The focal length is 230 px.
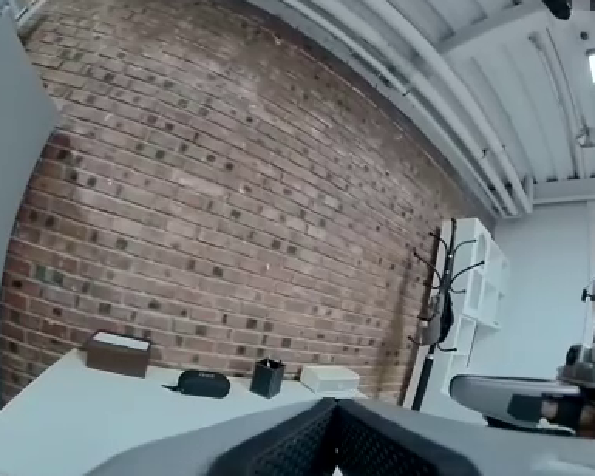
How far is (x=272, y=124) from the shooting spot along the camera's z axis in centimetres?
105.1

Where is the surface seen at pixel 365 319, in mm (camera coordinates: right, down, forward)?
(370, 443, 1188)

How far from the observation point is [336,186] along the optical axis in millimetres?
1176

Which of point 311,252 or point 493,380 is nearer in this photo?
point 493,380

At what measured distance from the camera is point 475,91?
1.33 meters

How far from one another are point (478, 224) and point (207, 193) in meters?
1.57

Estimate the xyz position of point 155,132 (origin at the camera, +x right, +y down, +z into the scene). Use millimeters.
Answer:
(-544, -415, 832)

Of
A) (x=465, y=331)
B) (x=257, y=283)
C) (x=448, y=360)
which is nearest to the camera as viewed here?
(x=257, y=283)

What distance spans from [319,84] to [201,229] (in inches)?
38.25

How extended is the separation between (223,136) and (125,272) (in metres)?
0.63

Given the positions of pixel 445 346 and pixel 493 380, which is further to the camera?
pixel 445 346

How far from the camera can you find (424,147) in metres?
1.58

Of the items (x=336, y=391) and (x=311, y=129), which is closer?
(x=336, y=391)

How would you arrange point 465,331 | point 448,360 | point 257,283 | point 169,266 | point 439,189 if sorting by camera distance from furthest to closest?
point 439,189, point 465,331, point 448,360, point 257,283, point 169,266

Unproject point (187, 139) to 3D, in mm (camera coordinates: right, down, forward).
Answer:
(-430, -390, 886)

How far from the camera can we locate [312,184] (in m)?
1.12

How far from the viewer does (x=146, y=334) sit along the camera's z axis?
2.442ft

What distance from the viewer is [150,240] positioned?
0.80m

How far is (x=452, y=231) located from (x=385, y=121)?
0.82 meters

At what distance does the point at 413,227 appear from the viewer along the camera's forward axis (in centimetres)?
143.1

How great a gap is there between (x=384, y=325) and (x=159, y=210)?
1.26 metres

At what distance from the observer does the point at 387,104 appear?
1.43 metres

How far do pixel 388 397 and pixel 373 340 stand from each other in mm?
482
